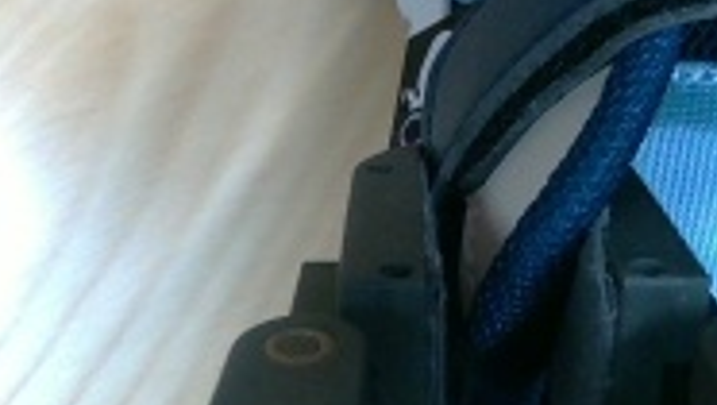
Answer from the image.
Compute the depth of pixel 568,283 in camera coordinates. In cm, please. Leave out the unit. 9
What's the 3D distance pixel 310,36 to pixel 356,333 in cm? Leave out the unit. 11
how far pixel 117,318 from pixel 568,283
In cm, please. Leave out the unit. 12
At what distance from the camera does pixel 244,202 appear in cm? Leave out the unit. 18
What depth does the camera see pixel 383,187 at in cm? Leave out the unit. 10
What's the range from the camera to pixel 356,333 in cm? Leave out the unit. 8
